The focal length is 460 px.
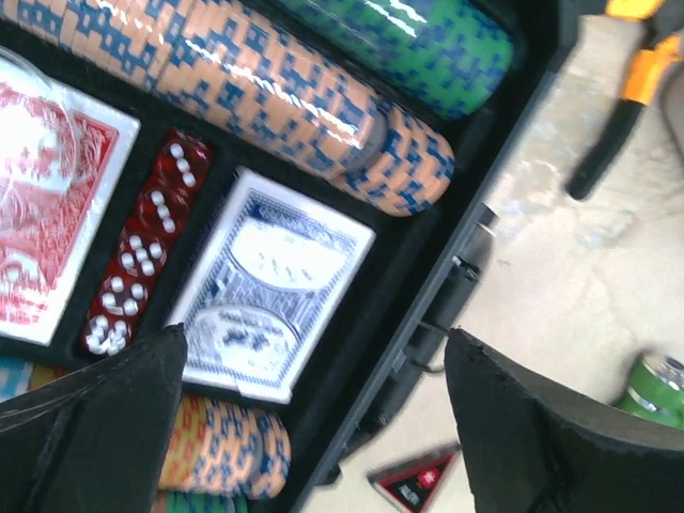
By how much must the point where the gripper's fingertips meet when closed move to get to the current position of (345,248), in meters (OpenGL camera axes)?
(0.010, 0.029, -0.050)

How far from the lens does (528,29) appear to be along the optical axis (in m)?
0.178

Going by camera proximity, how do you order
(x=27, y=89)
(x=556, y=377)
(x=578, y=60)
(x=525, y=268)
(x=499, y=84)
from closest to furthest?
(x=27, y=89) < (x=499, y=84) < (x=578, y=60) < (x=525, y=268) < (x=556, y=377)

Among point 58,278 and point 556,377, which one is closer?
point 58,278

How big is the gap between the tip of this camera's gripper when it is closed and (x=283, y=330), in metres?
0.055

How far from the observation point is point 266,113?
0.149 m

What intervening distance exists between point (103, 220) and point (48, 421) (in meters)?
0.103

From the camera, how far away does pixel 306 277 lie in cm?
19.4

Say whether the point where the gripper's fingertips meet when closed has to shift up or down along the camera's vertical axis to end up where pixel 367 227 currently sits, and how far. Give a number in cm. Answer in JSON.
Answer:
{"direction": "up", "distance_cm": 3.8}

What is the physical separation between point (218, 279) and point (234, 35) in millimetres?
88

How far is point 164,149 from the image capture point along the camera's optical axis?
16.1cm

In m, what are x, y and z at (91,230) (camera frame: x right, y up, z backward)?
(-0.089, 0.009, -0.161)

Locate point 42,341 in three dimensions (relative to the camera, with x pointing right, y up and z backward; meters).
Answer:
(-0.112, -0.032, -0.169)

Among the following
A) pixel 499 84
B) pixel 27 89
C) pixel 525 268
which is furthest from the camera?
pixel 525 268

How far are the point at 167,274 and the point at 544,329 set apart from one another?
24.6cm

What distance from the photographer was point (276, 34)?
146mm

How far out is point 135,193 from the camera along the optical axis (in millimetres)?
166

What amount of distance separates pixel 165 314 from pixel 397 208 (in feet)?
0.335

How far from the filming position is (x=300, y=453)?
0.698ft

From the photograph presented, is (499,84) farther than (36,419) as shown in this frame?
Yes

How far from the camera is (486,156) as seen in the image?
0.185 m

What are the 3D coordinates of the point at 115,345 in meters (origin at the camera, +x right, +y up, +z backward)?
(-0.089, -0.035, -0.179)

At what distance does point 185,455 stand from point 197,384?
29mm

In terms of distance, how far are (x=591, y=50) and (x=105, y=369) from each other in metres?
0.265

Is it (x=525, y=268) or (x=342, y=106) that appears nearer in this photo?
(x=342, y=106)

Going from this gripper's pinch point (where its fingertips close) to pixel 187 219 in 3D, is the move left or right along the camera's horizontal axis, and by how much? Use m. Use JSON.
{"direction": "left", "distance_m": 0.050}

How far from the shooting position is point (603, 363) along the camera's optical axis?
348 mm
